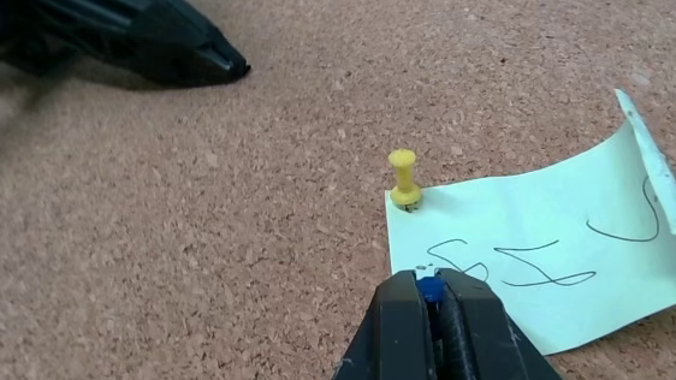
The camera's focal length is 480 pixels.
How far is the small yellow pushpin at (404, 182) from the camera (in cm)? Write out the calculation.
True size ≈ 1.6 cm
Edges: (403, 149), (406, 210)
Size in pixels = sqrt((406 - 403)^2 + (210 - 149)^2) = 61 px
Distance from the camera = focal length * true size / size in pixels = 480 * 1.6 / 61 = 12.6 cm
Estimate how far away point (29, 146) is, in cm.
16.3
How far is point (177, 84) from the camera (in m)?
0.175
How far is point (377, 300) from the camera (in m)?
0.084
